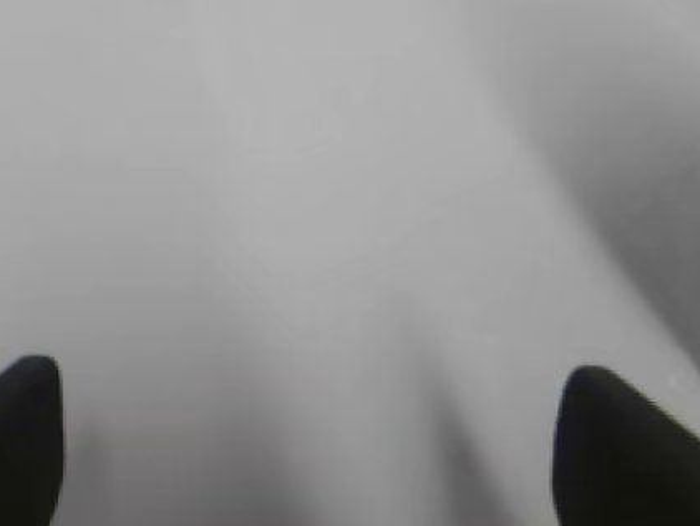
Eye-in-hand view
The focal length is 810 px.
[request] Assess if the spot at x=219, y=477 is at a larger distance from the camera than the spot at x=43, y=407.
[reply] yes
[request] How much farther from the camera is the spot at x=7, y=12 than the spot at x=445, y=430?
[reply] 9.2 centimetres
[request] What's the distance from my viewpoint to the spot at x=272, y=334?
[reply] 20.8 centimetres
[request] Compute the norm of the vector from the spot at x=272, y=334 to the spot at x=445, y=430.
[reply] 4.8 centimetres
